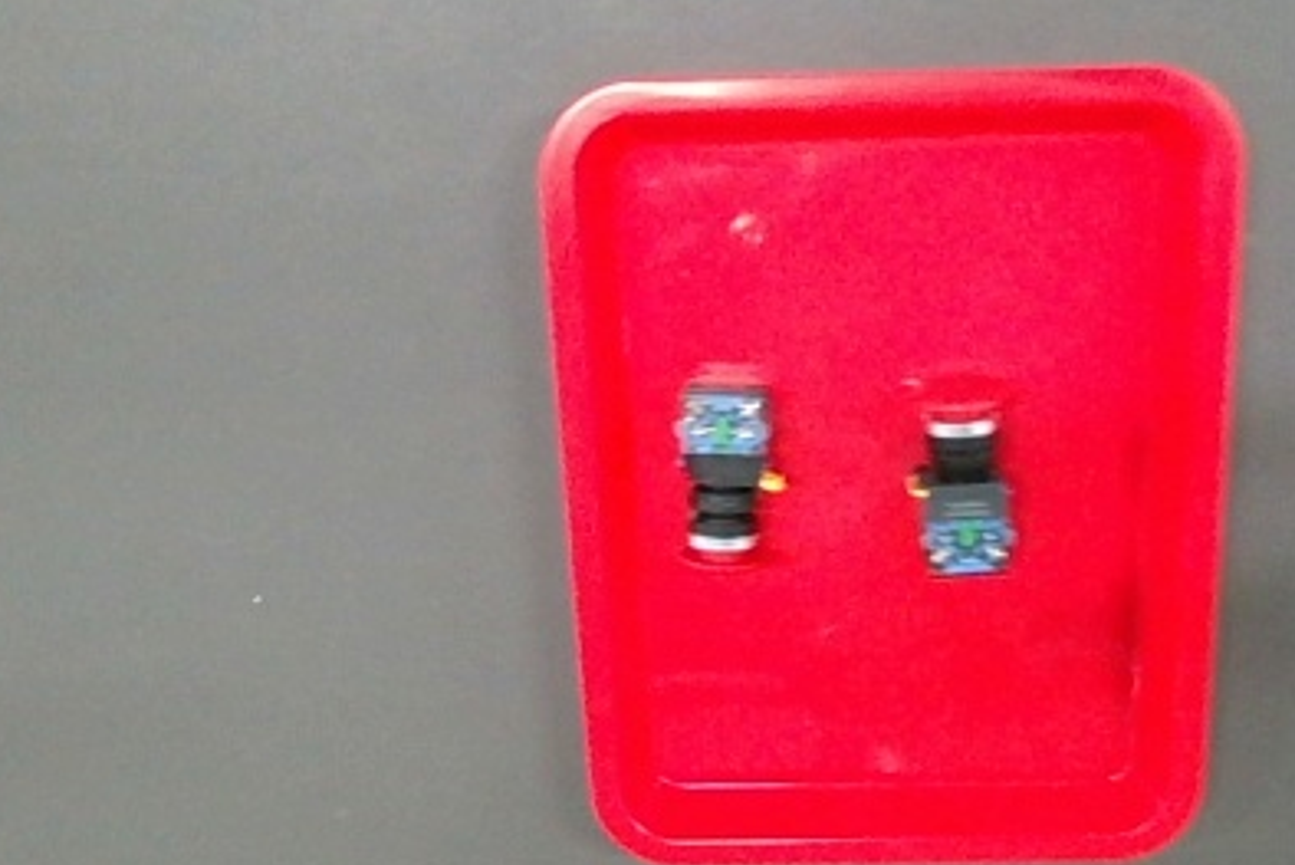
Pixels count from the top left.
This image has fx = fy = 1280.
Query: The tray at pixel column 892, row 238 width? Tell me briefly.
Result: I'd estimate 27.2 cm.
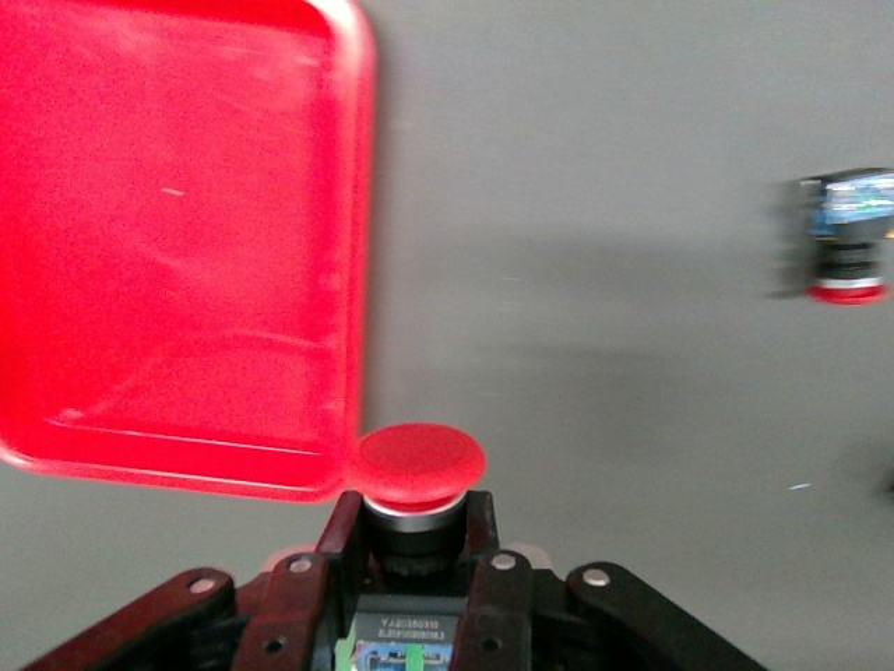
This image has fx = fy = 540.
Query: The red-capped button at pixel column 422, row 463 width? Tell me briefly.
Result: I'd estimate 3.7 cm.
